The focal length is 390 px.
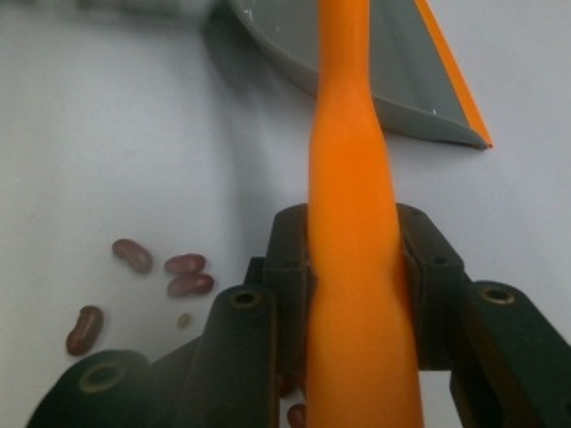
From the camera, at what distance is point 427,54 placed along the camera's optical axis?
239 mm

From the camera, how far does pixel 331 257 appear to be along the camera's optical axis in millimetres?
82

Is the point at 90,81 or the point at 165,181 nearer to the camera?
the point at 165,181

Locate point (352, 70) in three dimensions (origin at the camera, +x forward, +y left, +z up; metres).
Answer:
(0.091, -0.016, 0.034)

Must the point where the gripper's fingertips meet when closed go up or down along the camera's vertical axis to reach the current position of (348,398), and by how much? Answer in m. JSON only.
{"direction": "down", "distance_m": 0.024}

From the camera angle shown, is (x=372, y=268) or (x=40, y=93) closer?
(x=372, y=268)

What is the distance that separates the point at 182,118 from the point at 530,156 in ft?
0.633

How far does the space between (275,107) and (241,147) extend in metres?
0.033

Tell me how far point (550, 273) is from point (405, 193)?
7.8 centimetres

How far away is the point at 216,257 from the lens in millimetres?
155

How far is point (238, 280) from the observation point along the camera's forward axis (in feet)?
0.497

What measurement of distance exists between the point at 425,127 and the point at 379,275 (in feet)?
0.463

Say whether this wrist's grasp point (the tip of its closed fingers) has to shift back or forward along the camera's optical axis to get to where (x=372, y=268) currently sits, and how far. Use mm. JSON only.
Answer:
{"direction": "back", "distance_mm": 32}

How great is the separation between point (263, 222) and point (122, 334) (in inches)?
2.65

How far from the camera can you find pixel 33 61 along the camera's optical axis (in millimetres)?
194

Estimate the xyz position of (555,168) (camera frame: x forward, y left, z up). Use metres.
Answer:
(0.212, -0.156, 0.026)

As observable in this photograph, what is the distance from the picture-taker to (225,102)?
0.199 m

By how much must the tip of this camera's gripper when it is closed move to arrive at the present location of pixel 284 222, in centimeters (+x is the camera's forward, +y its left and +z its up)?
(-1.4, 1.7, 0.6)

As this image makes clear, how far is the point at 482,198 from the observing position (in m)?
0.192

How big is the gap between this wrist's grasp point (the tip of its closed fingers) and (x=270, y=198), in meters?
0.067

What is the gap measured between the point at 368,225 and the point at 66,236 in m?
0.121

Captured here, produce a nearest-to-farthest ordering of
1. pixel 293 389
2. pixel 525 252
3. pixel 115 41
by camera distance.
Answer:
pixel 293 389
pixel 525 252
pixel 115 41

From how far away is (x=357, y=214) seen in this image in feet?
0.275

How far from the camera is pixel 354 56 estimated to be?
0.090m

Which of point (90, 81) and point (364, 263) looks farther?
point (90, 81)

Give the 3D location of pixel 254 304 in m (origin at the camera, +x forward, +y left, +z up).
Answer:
(0.070, 0.005, -0.016)

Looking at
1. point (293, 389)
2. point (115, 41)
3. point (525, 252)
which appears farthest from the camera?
point (115, 41)
